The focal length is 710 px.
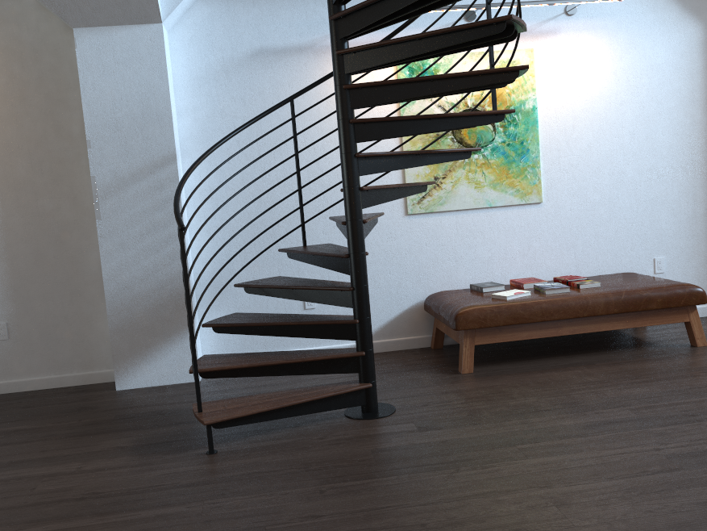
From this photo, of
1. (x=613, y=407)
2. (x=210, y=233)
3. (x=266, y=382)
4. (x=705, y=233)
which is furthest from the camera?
(x=705, y=233)

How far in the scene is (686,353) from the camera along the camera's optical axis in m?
4.89

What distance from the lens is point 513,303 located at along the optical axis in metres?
4.85

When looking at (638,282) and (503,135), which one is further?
(503,135)

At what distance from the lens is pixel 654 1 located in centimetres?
568

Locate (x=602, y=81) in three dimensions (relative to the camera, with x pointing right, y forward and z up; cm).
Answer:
(197, 569, 145)

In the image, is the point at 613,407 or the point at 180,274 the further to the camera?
the point at 180,274

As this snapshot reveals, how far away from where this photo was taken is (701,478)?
9.67 feet

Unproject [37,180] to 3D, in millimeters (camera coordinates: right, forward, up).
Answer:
(-2314, 5197, 623)

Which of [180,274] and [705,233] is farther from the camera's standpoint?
[705,233]

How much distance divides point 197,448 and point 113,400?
1.35m

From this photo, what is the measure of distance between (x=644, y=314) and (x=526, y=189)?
4.38 ft

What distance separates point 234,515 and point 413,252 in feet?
10.0

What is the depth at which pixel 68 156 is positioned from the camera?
5.21 meters

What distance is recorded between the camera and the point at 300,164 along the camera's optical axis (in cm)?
544

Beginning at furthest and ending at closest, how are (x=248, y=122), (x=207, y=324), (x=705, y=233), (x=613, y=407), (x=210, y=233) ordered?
(x=705, y=233) > (x=210, y=233) > (x=248, y=122) > (x=207, y=324) > (x=613, y=407)

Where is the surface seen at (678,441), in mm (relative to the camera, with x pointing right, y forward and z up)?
(1510, 3349, -819)

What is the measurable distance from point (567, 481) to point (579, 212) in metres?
3.19

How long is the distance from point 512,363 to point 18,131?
390cm

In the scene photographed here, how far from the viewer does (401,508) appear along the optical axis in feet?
9.47

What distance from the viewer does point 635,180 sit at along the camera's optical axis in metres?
5.81

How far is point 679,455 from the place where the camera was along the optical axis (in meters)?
3.19

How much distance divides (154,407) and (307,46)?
112 inches
